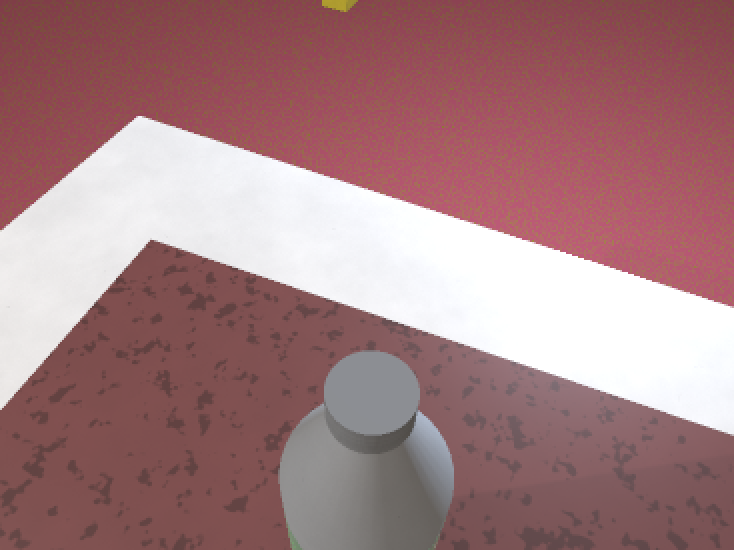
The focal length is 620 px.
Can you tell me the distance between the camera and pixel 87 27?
99.40 inches

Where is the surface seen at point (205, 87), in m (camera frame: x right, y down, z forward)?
(-0.599, -0.686, 2.264)

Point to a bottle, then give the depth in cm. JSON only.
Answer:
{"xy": [365, 499], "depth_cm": 20.8}

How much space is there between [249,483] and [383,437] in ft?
0.711

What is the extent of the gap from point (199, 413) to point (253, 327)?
0.074m

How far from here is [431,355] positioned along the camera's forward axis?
1.439ft

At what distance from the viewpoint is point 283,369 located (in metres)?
0.427

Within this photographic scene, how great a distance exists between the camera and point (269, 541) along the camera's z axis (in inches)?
13.89

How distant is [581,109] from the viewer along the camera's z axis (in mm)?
2235

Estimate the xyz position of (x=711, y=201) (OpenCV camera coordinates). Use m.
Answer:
(1.045, -0.226, 1.933)

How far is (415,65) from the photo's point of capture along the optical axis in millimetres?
2398

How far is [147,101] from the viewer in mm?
2197

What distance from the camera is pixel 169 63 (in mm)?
2363

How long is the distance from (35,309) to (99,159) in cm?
17.4
